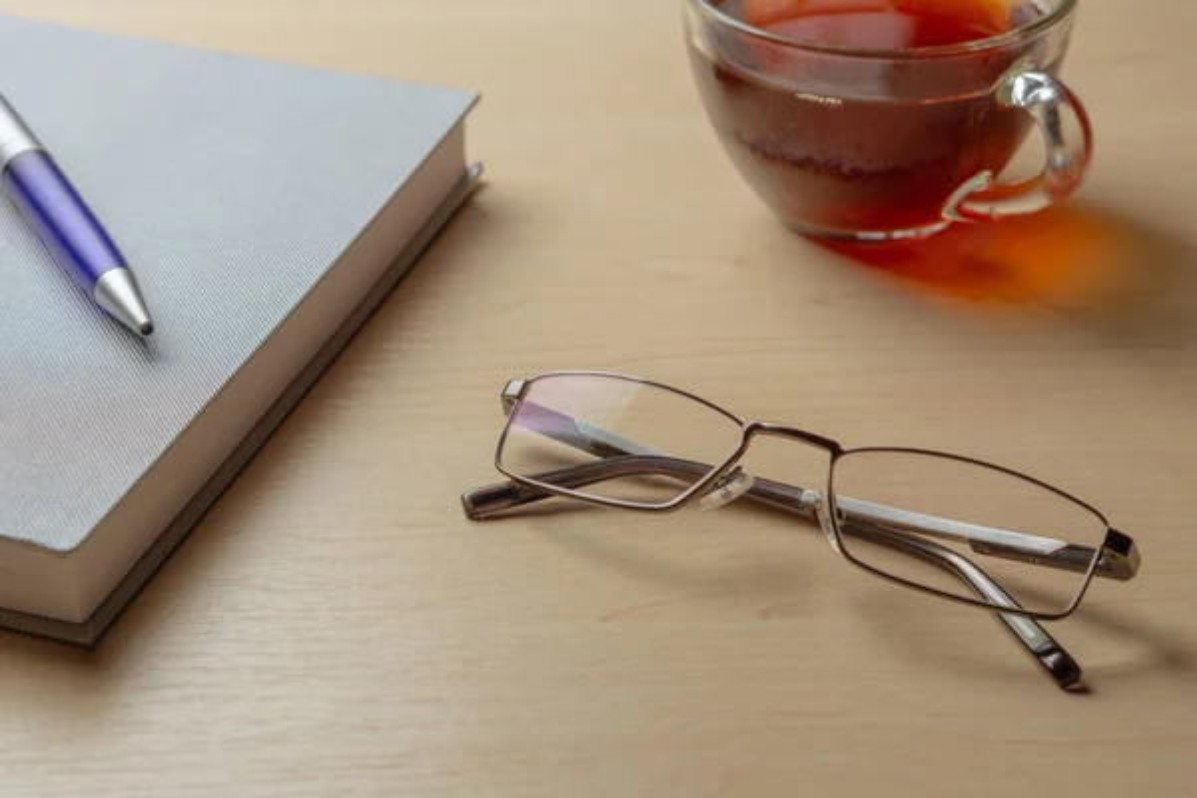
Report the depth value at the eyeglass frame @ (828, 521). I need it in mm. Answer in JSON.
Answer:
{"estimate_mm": 475}
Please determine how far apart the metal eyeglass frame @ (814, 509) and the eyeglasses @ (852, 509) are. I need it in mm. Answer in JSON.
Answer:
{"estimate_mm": 8}
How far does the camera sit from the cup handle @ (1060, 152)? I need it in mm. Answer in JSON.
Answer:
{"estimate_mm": 525}
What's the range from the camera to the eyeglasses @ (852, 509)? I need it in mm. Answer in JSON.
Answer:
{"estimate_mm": 480}
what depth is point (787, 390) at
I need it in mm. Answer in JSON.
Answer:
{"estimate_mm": 522}
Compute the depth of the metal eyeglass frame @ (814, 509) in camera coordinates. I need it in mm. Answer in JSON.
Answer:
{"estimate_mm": 482}
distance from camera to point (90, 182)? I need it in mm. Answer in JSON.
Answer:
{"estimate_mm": 556}
